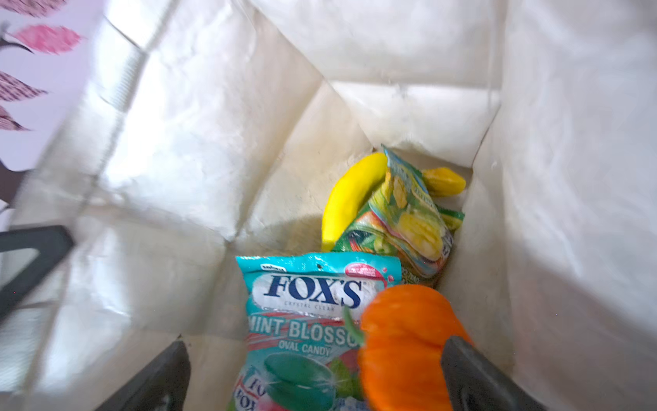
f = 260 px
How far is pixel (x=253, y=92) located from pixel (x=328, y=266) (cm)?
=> 13.8 cm
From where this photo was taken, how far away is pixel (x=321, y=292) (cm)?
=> 20.5 cm
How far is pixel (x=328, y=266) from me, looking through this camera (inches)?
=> 8.7 in
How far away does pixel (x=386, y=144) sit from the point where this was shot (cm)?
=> 29.9 cm
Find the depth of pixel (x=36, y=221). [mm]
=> 155 mm
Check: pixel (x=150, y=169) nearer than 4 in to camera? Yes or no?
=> no
